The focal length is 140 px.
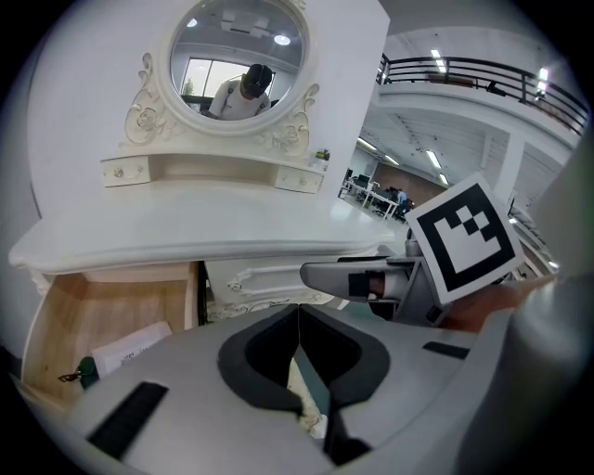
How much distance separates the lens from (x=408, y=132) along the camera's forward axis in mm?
2507

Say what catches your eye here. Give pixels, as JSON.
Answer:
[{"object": "drawer", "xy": [111, 305]}]

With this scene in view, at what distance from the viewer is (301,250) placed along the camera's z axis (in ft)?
0.726

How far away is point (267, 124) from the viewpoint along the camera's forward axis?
15.80 inches

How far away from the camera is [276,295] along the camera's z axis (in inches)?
11.12

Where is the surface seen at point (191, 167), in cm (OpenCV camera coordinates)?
(-35.2, -22.9, 36.9)

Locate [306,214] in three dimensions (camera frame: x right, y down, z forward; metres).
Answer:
(0.019, -0.051, 0.319)

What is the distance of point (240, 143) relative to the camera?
40.7 centimetres

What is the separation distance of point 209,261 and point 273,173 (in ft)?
1.208

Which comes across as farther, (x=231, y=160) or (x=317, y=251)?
(x=231, y=160)

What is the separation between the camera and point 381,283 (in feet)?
0.321

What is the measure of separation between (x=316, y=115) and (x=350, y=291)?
629 mm

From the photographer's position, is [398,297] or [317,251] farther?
[317,251]

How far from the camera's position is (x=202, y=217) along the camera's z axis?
20.1cm

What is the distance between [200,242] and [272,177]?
0.366 meters

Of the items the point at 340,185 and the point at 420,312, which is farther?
the point at 340,185

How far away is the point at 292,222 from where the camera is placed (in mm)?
266

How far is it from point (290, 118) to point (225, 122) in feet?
0.733
